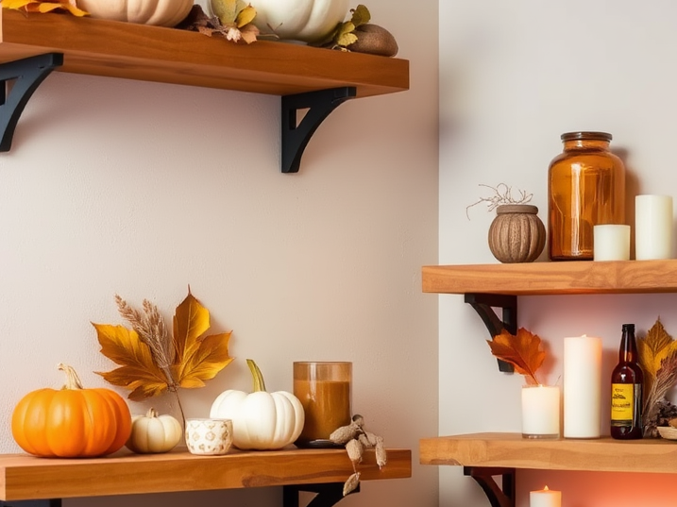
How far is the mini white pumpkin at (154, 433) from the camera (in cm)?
234.8
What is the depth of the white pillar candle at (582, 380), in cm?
269.3
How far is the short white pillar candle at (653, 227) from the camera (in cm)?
259.0
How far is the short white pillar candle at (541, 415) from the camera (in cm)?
273.0
